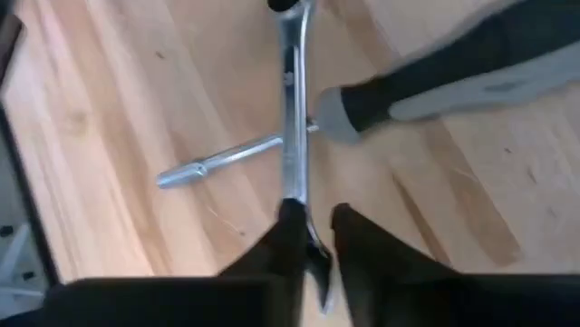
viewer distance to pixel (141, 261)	0.178 m.
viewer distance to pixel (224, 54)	0.147 m.
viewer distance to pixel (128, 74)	0.178 m.
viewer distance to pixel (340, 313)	0.127 m.
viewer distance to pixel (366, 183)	0.120 m.
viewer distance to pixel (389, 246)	0.070 m.
